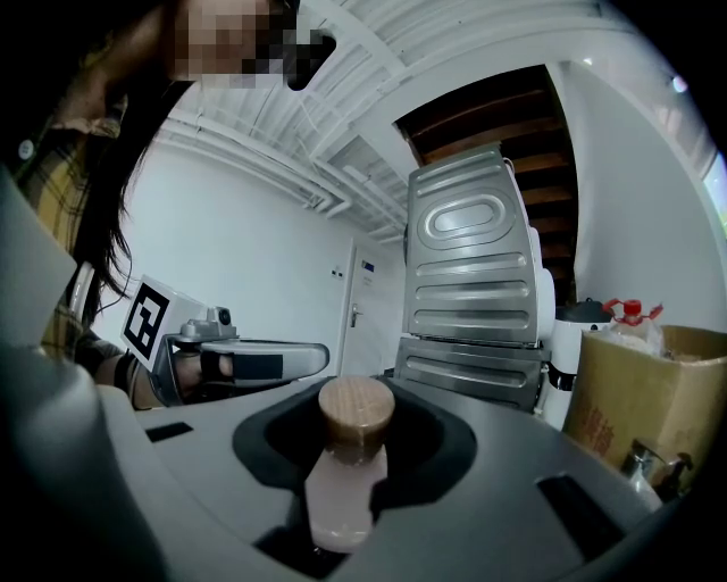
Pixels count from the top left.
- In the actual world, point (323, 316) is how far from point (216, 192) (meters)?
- 1.80 m.
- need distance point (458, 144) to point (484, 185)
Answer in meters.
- 0.97 m.
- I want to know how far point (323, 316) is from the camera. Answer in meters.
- 2.06 m.
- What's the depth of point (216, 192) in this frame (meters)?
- 1.24 m.
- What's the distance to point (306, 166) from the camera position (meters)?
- 1.48 m.
